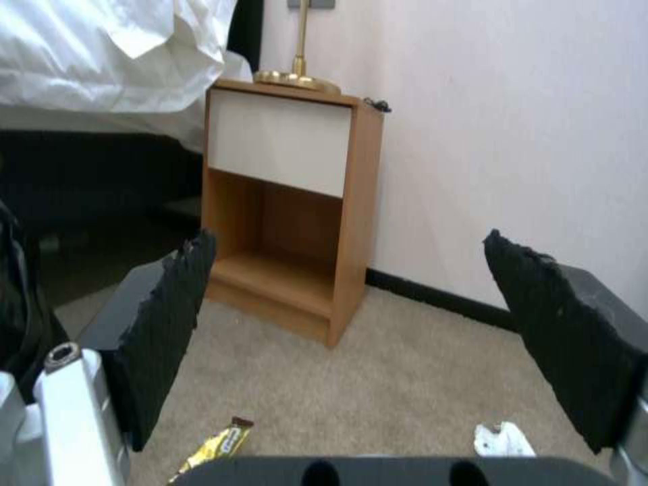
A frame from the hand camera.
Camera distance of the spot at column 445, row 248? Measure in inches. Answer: approx. 39.7 inches
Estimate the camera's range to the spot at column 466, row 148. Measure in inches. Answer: approx. 37.8 inches
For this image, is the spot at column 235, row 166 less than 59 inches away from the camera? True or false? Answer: true
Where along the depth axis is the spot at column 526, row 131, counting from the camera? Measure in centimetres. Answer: approx. 90.5 centimetres
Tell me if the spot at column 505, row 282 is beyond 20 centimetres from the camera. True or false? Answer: false
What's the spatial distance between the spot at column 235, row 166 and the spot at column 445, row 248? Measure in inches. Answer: approx. 25.3 inches
